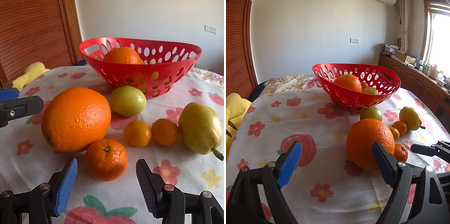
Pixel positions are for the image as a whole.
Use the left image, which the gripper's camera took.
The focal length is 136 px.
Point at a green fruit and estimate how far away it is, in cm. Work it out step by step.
Pixel: (129, 100)
Edge pixels: (110, 96), (146, 106)
Span in pixels = √((146 − 110)² + (106 − 96)²) = 37 px
Physical span ≈ 5.6 cm
Distance = focal length × physical span ÷ span in pixels = 136 × 5.6 ÷ 37 = 20.6 cm
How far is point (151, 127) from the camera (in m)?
0.170
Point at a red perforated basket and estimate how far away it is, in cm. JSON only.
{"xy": [141, 42], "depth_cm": 31.5}
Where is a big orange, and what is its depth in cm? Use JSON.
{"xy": [77, 119], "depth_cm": 13.1}
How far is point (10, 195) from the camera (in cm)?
6.1
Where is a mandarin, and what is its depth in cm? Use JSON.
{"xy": [107, 160], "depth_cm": 12.5}
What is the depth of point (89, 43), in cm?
26.9
